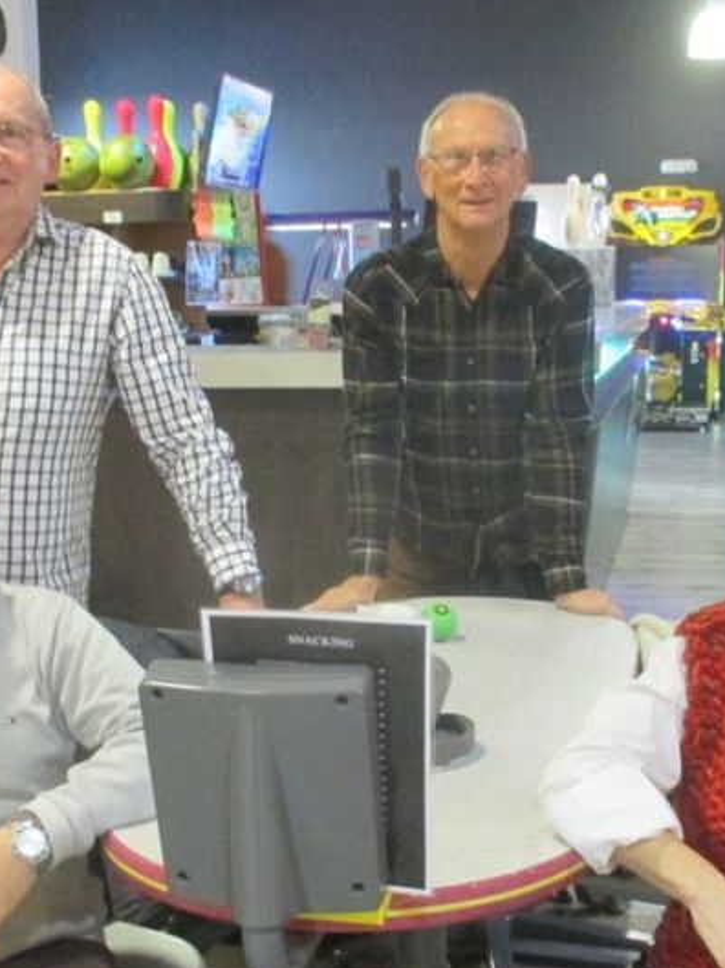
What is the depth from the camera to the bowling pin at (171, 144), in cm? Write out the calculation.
Edge pixels: (167, 98), (178, 189)
Actual size across the line of sight: about 39.0 cm
Size in the image = sqrt((178 - 167)^2 + (189 - 98)^2) = 92 px
Focal length: about 1590 px
Distance = focal length * actual size / size in the image = 1590 * 39.0 / 92 = 674.0 cm
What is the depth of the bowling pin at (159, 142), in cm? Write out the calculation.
Edge pixels: (157, 95), (164, 188)
Actual size across the line of sight: about 39.8 cm
Size in the image = sqrt((164 - 157)^2 + (188 - 95)^2) = 93 px
Distance = focal length * actual size / size in the image = 1590 * 39.8 / 93 = 680.5 cm
